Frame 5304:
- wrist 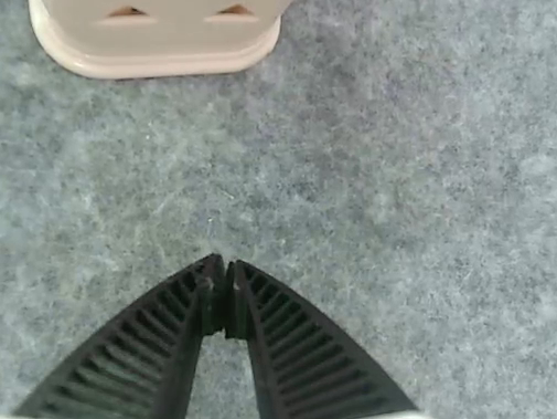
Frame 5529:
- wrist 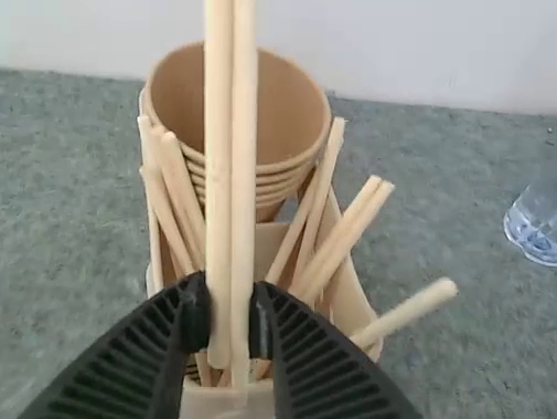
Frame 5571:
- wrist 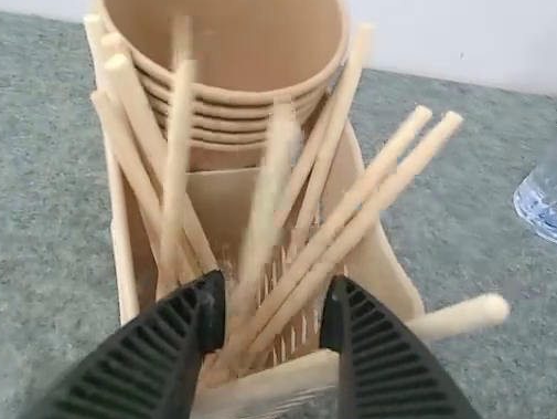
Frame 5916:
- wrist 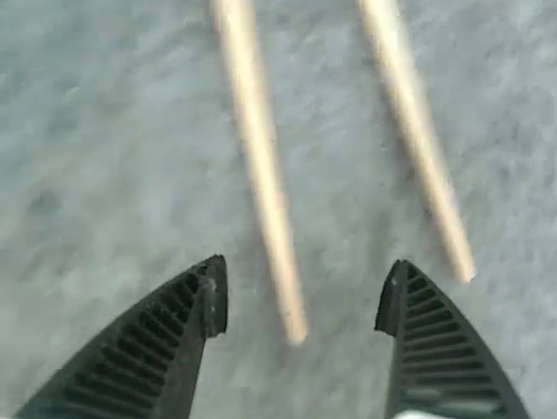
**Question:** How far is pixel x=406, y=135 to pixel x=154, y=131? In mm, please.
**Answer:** Roughly 73 millimeters.

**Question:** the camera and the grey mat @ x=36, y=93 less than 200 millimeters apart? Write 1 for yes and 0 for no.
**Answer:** 1

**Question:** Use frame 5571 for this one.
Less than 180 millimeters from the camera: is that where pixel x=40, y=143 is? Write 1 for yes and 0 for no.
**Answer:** 0

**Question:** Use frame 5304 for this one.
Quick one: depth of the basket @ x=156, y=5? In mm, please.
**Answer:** The camera is 115 millimeters from the basket @ x=156, y=5.

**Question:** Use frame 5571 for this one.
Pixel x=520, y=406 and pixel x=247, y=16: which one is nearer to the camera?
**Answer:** Pixel x=247, y=16 is nearer the lens.

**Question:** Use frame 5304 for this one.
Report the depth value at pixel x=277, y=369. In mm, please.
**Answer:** That's 92 millimeters.

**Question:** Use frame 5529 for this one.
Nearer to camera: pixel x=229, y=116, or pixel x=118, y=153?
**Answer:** Pixel x=229, y=116 is closer to the camera.

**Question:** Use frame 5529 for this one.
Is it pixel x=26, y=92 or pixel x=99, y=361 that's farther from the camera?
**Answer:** It's pixel x=26, y=92.

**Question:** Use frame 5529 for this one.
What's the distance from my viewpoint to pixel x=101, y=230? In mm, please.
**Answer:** It's roughly 348 millimeters from the lens.

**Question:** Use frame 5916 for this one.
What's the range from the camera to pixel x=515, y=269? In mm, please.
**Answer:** Its depth is about 178 millimeters.

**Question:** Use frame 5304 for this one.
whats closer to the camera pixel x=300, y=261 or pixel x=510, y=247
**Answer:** That would be pixel x=300, y=261.

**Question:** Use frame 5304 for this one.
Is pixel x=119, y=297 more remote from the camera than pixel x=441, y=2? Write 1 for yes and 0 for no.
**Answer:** 0

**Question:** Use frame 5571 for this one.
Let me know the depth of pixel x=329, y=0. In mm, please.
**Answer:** About 169 millimeters.

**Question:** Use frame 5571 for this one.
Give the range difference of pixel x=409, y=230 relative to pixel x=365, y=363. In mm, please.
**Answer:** 257 millimeters, approximately.

